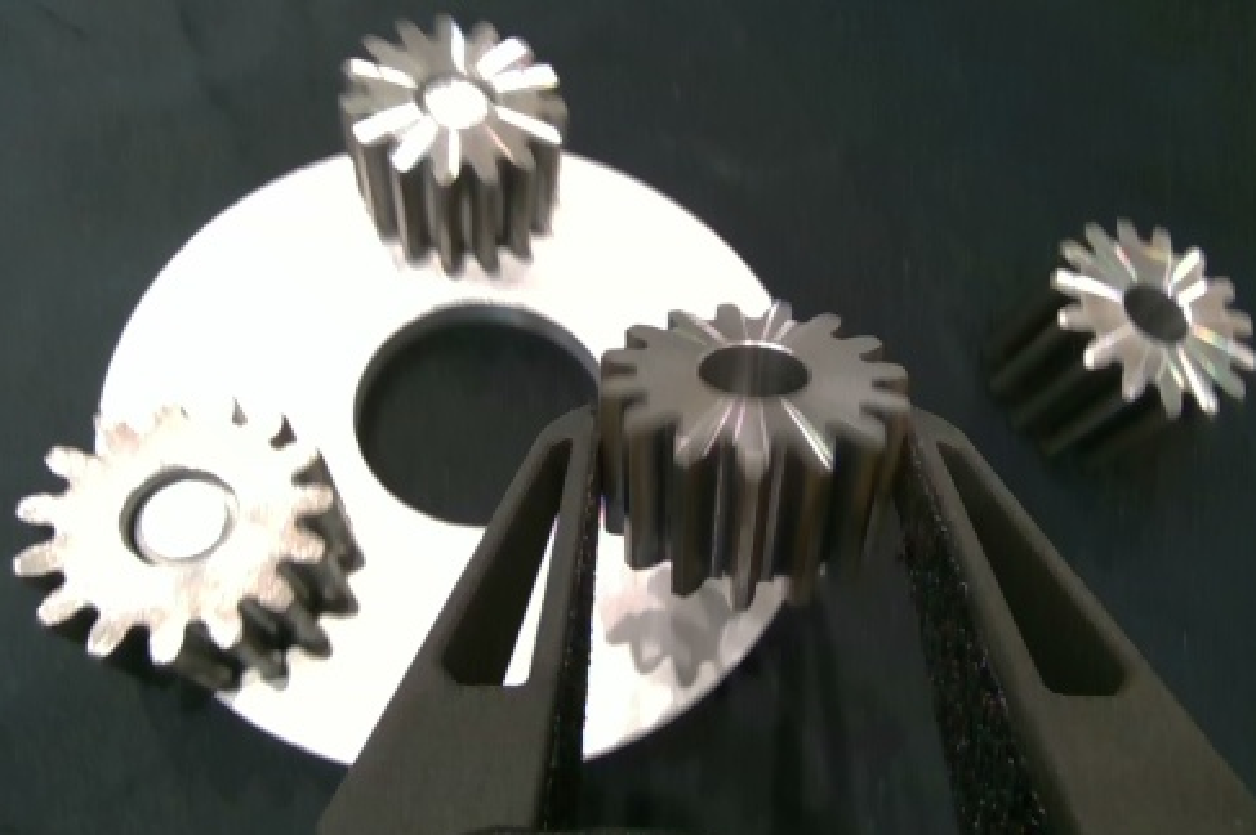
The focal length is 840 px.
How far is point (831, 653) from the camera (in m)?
0.167
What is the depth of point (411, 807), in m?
0.066
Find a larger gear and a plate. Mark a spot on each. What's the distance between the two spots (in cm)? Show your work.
Larger gear: pixel (1130, 328), depth ≈ 17.9 cm
Plate: pixel (238, 284), depth ≈ 16.4 cm
Difference across the image ≈ 18.4 cm
Depth difference = 17.9 − 16.4 = 1.5 cm
Distance = √(difference across the image² + depth difference²) = √(18.4² + 1.5²) = 18.5 cm
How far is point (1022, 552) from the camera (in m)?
0.093
